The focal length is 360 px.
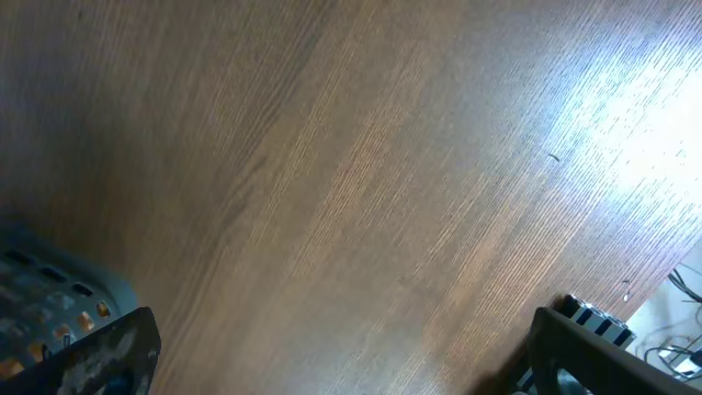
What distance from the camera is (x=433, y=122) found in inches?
12.45

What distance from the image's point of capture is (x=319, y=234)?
0.356 metres

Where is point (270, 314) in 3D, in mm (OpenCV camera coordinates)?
(-84, 128, 386)

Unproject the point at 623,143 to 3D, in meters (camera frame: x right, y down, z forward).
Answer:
(0.235, -0.045, 0.300)

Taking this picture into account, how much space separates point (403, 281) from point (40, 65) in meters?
0.421

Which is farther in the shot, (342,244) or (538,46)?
(342,244)

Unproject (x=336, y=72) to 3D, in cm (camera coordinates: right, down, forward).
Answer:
(-1.0, -11.0, 31.7)

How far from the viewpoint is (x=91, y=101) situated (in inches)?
13.89

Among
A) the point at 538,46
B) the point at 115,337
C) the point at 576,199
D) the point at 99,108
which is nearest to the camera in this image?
the point at 115,337

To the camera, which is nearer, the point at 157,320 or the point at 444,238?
the point at 157,320

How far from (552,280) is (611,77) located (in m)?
0.186

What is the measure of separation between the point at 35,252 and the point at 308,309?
0.963ft

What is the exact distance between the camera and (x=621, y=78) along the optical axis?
289 millimetres

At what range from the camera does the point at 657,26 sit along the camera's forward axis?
27.7 centimetres

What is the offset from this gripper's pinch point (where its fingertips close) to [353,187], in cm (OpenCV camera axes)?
(0.6, -4.3, 24.5)

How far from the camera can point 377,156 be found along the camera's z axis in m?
0.330

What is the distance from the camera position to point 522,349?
0.297ft

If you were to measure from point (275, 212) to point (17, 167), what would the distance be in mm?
292

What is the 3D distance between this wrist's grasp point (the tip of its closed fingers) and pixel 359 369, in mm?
333

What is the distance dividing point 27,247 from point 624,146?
599 mm

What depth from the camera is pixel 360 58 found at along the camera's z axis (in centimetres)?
31.1

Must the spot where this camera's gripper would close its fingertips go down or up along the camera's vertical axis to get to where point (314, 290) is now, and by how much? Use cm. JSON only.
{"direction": "down", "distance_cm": 6.3}

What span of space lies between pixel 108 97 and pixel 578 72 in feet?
1.420

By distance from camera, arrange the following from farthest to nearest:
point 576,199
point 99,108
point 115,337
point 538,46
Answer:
point 99,108 → point 576,199 → point 538,46 → point 115,337

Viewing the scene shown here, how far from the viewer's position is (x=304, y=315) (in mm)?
381

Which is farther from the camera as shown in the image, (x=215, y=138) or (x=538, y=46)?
(x=215, y=138)

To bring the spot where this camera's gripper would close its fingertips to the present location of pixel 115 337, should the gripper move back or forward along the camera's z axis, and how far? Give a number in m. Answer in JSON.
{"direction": "back", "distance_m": 0.019}
